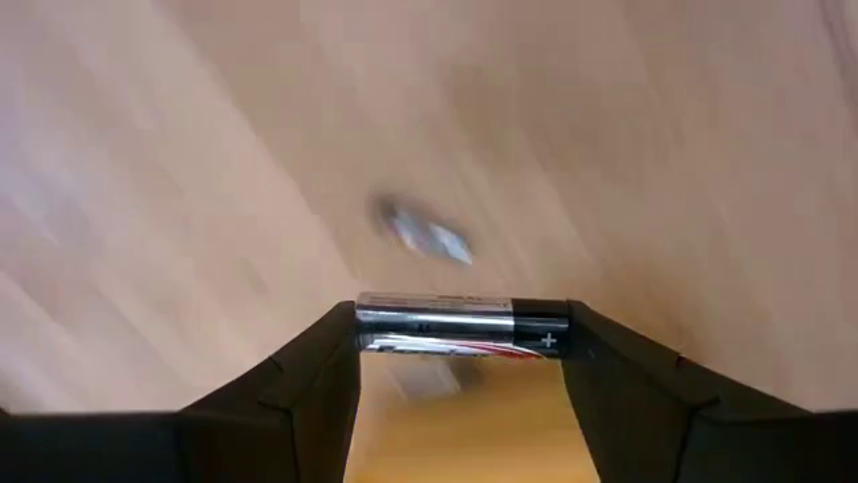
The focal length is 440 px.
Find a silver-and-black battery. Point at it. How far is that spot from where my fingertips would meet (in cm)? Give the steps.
Where the fingertips would meet: pixel (472, 321), depth ≈ 11.0 cm
Silver-and-black battery: pixel (456, 322), depth ≈ 9.5 cm
Forward = object depth - fingertip depth = 9.5 - 11.0 = -1.5 cm
Right of the fingertips ≈ -0.5 cm
Down from the fingertips ≈ -0.2 cm
Distance = √(forward² + right² + down²) = √((-1.5)² + (-0.5)² + (-0.2)²) = 1.6 cm
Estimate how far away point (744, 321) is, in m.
0.17
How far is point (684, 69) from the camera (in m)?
0.14
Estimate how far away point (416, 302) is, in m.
0.10
